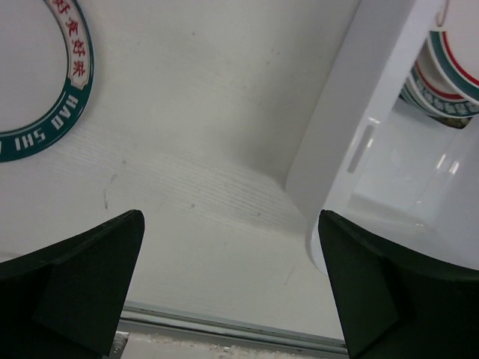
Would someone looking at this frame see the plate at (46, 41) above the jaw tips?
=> yes
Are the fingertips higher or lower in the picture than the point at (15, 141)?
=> lower
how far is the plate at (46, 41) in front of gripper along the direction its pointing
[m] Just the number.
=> 0.181
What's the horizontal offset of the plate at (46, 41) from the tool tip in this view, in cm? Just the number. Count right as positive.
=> -17.0
